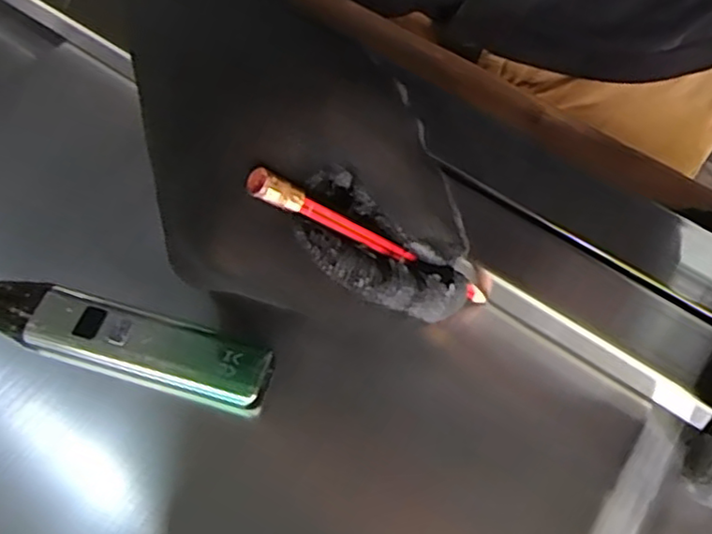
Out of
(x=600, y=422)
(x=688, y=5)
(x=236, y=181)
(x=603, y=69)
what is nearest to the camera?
(x=236, y=181)

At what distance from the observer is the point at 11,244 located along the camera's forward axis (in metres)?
0.275

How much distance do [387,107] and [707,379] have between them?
162mm

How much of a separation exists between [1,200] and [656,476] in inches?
11.61

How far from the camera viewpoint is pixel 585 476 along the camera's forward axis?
0.225 m

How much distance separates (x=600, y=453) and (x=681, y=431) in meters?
0.042

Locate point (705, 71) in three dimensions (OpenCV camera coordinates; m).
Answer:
(0.216, -0.121, 0.381)

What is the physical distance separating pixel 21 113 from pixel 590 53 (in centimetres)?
31.5

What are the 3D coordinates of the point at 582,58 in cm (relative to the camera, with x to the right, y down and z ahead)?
(14.0, -12.9, 38.5)

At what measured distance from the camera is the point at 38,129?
31.0 cm

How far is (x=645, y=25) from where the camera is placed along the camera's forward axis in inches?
14.01

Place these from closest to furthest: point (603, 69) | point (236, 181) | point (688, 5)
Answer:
point (236, 181) → point (688, 5) → point (603, 69)

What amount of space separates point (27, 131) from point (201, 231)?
0.601ft

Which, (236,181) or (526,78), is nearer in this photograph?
(236,181)

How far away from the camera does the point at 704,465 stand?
196 mm

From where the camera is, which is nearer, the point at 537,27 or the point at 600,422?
the point at 600,422

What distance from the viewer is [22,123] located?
31.3 cm

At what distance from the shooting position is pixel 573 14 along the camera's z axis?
1.170 ft

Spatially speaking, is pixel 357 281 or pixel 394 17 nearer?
pixel 357 281

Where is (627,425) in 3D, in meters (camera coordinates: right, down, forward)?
(0.102, 0.060, 0.234)

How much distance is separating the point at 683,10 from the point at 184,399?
329mm

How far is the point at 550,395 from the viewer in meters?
0.244

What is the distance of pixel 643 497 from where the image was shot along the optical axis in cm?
23.1
